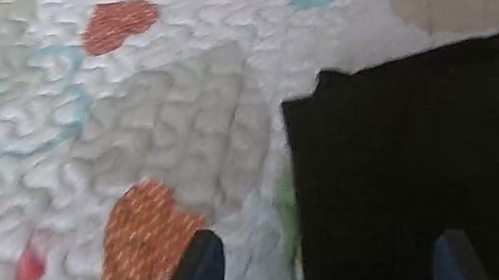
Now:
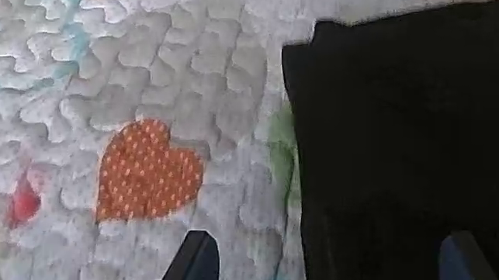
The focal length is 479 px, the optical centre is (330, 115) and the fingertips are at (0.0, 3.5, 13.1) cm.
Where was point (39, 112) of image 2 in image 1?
[43, 175]
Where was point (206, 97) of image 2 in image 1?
[210, 156]
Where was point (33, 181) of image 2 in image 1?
[39, 246]
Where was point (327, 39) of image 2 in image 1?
[329, 89]
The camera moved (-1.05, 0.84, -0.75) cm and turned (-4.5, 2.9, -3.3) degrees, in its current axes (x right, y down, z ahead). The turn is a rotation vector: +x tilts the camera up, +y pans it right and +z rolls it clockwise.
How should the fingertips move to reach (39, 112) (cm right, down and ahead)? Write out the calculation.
Match in image 1: (43, 175)
Lens distortion: too large to triangulate
Depth by eye ≈ 23.0 cm
Right of the camera ≈ -16.1 cm
Down from the camera ≈ -0.2 cm
From the fingertips = (right, down, depth) − fingertips = (-16.1, -0.2, 23.0) − (0.0, 3.5, 13.1) = (-16.1, -3.7, 9.9) cm
If I closed now, would that point be between the fingertips? no
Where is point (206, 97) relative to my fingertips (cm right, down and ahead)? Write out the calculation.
Match in image 1: (210, 156)
Lens distortion: small
Without the rotation = (210, 156) rotated by (4.5, -2.9, 3.3) degrees = (183, 111)
Disparity in x = 183 − 206 = -23 px
Pixels from centre = 183 − 330 = -147 px
Depth = (focal length × move right − pixels from centre × move ahead) / disparity = (479 × (-1.05) − (-147) × (-0.75)) / (-23) = (-502.95 − 110.25) / (-23) = -613.2 / (-23) = 26.7 cm
Right of the camera ≈ -7.1 cm
Down from the camera ≈ -1.0 cm
From the fingertips = (right, down, depth) − fingertips = (-7.1, -1.0, 26.7) − (0.0, 3.5, 13.1) = (-7.1, -4.5, 13.6) cm
If I closed now, would that point be between the fingertips? no
